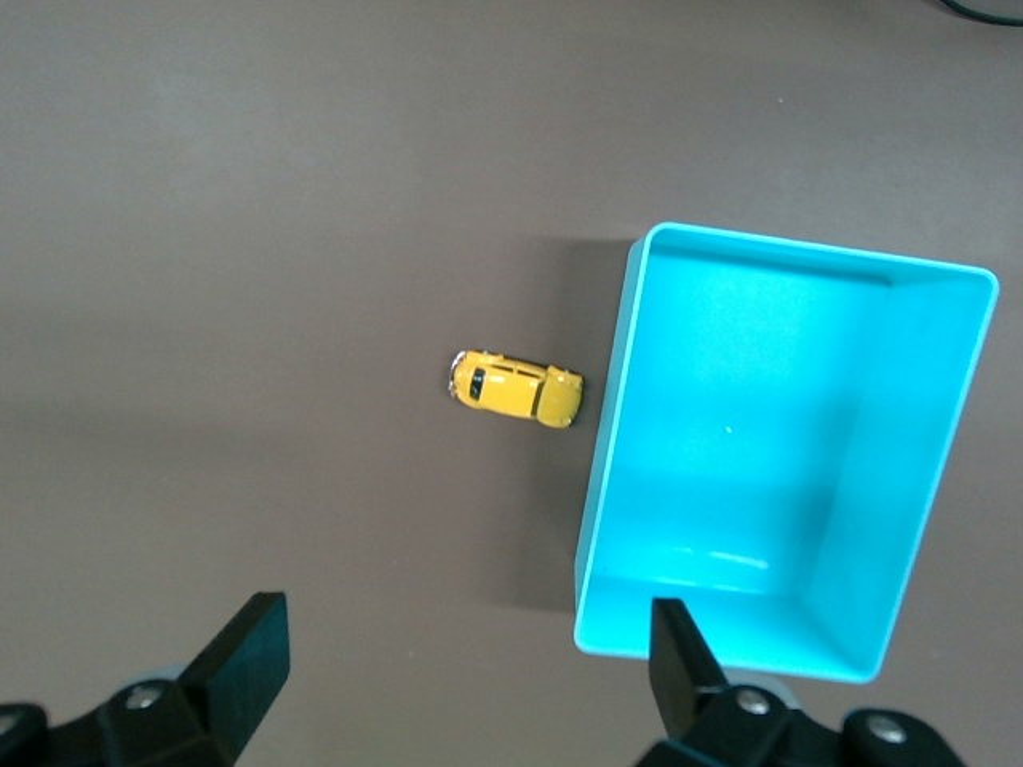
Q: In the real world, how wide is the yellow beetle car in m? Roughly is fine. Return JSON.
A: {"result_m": 0.04}
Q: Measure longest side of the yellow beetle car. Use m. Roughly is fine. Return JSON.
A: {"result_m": 0.11}
